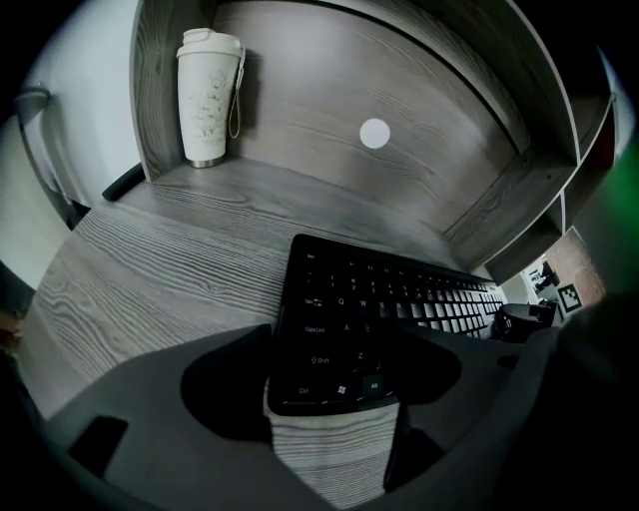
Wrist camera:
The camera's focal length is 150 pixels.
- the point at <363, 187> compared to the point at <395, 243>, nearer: The point at <395, 243>.
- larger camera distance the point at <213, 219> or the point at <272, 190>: The point at <272, 190>.
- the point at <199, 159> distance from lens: 16.8 cm.
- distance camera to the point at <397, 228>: 25.3 cm.
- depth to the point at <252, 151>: 22.5 cm.
